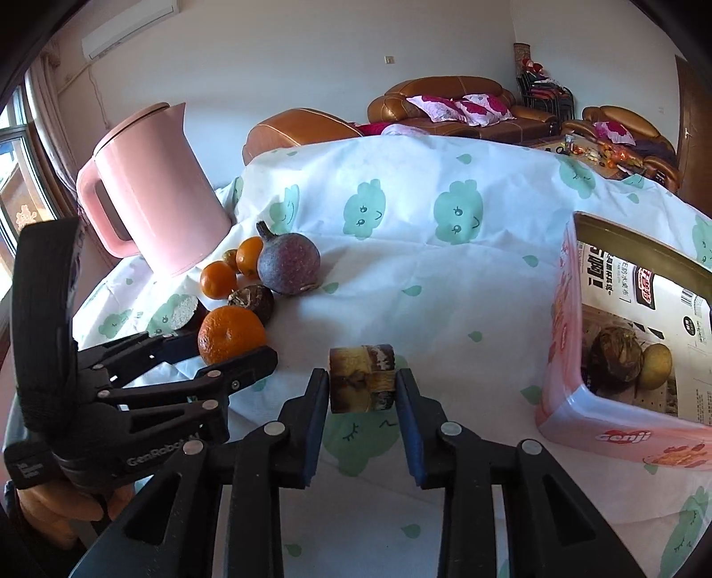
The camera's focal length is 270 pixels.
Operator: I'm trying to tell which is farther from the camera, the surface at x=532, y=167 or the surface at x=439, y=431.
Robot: surface at x=532, y=167
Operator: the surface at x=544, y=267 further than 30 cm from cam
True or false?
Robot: false
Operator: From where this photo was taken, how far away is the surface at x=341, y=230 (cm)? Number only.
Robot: 26.1
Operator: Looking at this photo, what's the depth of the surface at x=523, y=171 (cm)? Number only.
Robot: 18.5
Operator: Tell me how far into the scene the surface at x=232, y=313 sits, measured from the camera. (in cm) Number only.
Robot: 16.1
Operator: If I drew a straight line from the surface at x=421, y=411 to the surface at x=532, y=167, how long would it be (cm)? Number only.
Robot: 22.6
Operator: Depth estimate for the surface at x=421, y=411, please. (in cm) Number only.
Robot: 8.8
